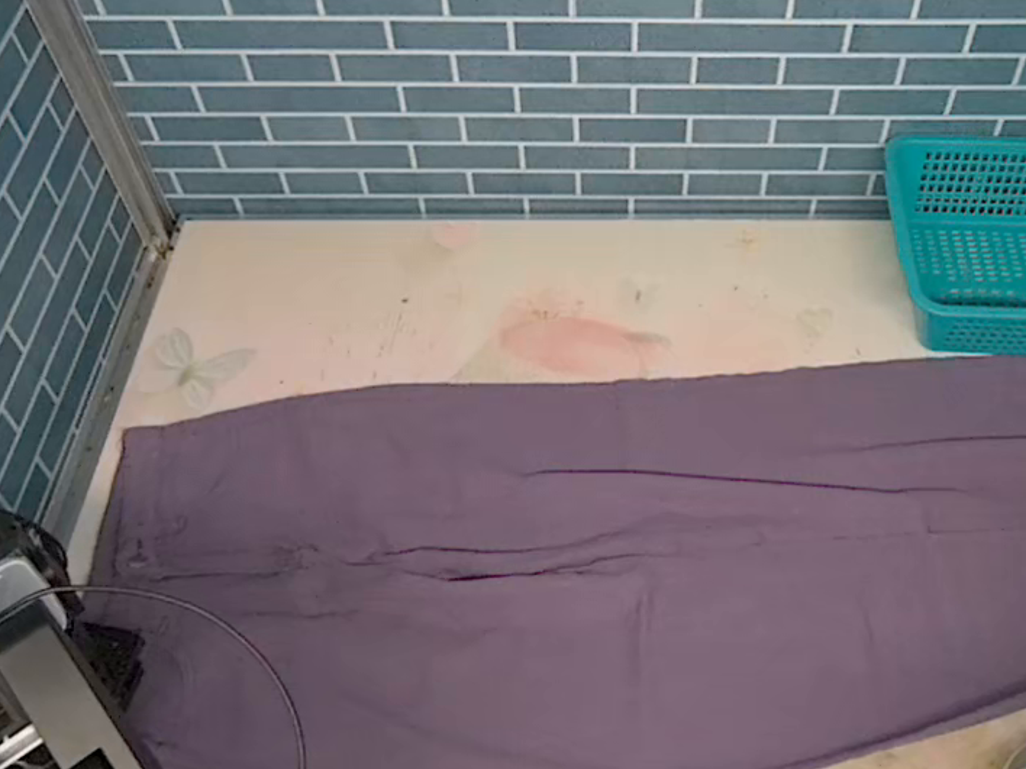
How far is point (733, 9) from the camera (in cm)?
105.9
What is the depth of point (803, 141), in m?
1.190
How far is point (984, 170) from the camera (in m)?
1.193
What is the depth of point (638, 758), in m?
0.845
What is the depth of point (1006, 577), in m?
0.994
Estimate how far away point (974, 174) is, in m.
1.194
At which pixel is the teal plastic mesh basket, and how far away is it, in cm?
(1000, 246), 121.7 cm
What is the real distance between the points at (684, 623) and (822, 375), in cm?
30.6
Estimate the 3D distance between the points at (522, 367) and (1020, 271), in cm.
56.7
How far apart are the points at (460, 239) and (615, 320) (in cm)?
21.7
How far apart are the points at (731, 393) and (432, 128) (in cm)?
43.7
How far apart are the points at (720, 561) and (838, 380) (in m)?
0.249
